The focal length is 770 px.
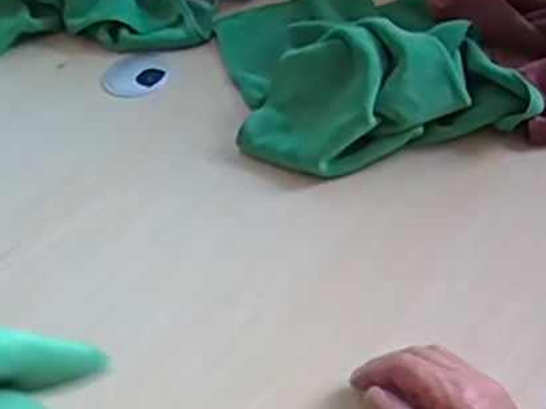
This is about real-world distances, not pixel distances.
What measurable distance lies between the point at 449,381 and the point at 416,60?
29.3 centimetres

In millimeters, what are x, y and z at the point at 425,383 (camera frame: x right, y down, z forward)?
(88, 103, 435)

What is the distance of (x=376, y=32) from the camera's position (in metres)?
0.662

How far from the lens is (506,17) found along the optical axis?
744mm

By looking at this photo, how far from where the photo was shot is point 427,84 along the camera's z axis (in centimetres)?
63.0

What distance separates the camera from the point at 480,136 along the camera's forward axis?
2.160ft

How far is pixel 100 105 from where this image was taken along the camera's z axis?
0.775m

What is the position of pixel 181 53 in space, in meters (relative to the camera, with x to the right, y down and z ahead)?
(-0.094, -0.157, 0.820)

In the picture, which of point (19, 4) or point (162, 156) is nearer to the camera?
point (162, 156)

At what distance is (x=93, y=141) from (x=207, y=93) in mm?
120

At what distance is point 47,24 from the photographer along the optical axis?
0.853 metres

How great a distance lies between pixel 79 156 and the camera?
2.305ft

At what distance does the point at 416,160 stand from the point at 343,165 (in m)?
0.069

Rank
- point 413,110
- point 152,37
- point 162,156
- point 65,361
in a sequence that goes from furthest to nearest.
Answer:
1. point 152,37
2. point 162,156
3. point 413,110
4. point 65,361

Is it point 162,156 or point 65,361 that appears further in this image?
point 162,156

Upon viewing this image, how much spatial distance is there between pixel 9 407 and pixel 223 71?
523 millimetres

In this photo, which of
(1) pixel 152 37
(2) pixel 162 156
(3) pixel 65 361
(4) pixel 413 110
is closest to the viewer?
(3) pixel 65 361

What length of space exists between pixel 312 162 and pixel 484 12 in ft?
0.883

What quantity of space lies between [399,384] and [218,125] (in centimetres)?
35.4

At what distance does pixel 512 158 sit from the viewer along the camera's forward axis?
2.198 ft

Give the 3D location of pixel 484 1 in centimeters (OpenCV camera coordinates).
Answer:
(21.3, -20.5, 75.7)

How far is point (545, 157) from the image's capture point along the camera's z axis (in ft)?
2.186

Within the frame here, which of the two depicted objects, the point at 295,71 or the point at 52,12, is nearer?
the point at 295,71
